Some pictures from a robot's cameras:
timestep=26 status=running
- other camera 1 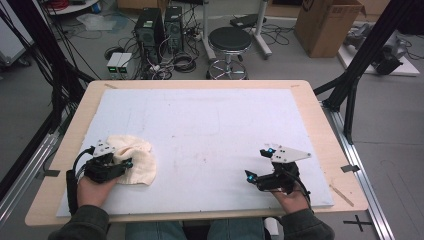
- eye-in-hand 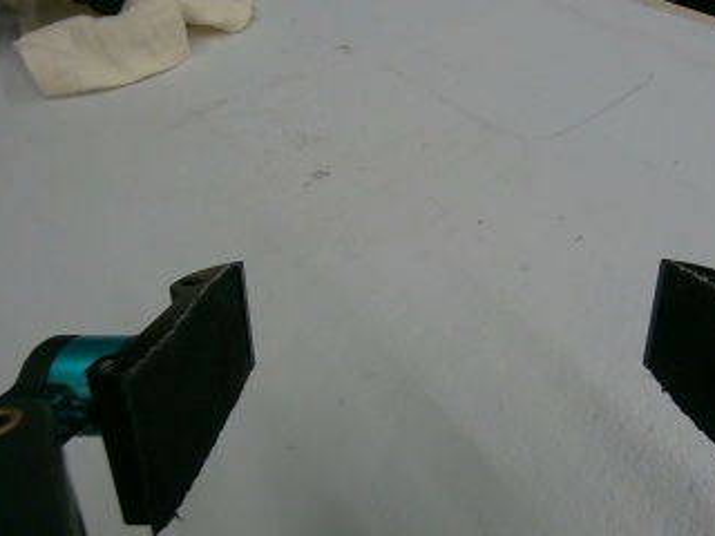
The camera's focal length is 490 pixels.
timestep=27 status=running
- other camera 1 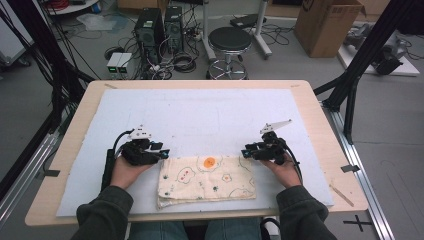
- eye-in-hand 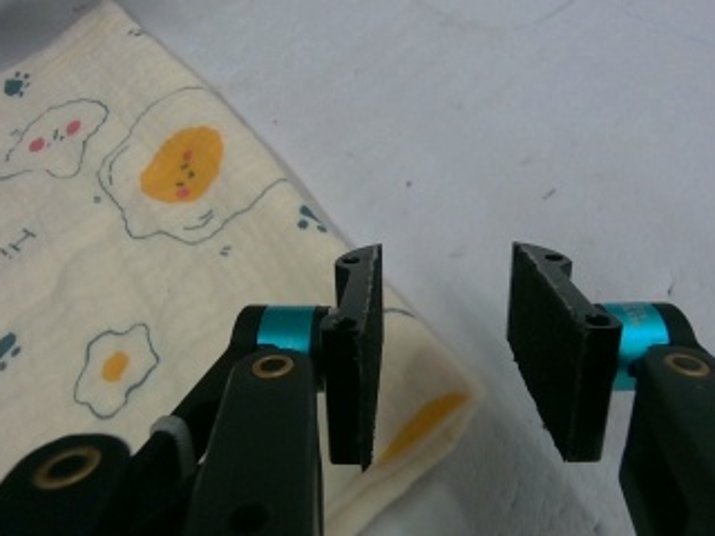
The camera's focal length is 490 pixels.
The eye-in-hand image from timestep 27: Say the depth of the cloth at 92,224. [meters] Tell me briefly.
Roughly 0.200 metres.
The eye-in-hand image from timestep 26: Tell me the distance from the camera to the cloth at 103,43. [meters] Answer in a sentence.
It's about 0.308 metres away.
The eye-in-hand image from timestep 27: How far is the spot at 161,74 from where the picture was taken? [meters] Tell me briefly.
Close to 0.230 metres.
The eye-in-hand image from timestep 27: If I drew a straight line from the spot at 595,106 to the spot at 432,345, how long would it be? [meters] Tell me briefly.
Somewhere around 0.096 metres.
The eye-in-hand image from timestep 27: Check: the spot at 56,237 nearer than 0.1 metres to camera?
No.
